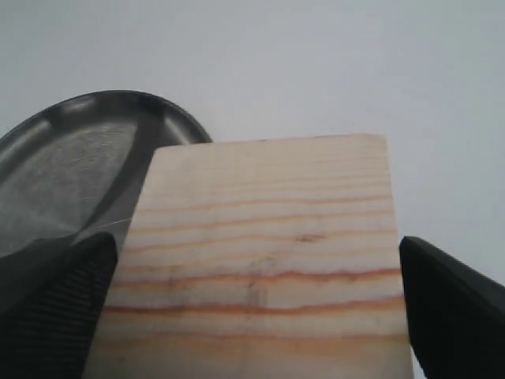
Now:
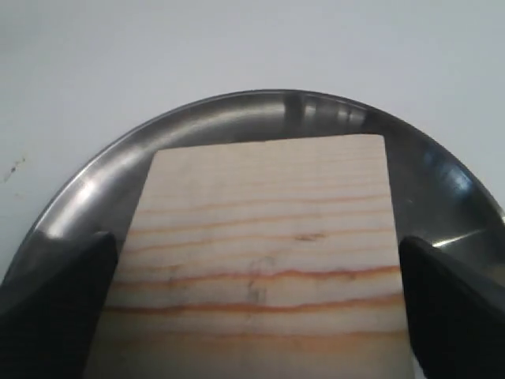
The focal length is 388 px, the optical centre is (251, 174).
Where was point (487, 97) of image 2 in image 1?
[212, 64]
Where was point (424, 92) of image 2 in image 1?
[177, 72]
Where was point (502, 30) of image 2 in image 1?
[221, 17]
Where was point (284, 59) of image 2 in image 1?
[88, 76]
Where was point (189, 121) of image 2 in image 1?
[23, 137]
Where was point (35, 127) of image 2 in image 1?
out of view
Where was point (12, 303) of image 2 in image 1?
on the gripper
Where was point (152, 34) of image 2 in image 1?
out of view
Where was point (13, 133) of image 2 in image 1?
out of view
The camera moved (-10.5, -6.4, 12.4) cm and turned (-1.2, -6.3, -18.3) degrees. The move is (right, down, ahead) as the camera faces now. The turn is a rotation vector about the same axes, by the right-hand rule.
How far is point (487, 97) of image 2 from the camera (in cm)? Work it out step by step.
Match in image 1: (212, 64)
Lens distortion: small
Without the rotation = (212, 64) rotated by (1.2, 6.3, 18.3) degrees = (292, 55)
Disparity in x = 292 − 487 = -195 px
Pixels from centre = 292 − 251 = 41 px
Depth = (focal length × move right − pixels from centre × move ahead) ÷ disparity = (388 × (-10.5) − 41 × 12.4) ÷ (-195) = (-4074 − 508.4) ÷ (-195) = -4582.4 ÷ (-195) = 23.5 cm
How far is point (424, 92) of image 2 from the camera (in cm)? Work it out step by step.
Match in image 1: (177, 72)
Lens distortion: small
Without the rotation = (177, 72) rotated by (1.2, 6.3, 18.3) degrees = (256, 53)
Disparity in x = 256 − 424 = -168 px
Pixels from centre = 256 − 251 = 5 px
Depth = (focal length × move right − pixels from centre × move ahead) ÷ disparity = (388 × (-10.5) − 5 × 12.4) ÷ (-168) = (-4074 − 62) ÷ (-168) = -4136 ÷ (-168) = 24.6 cm
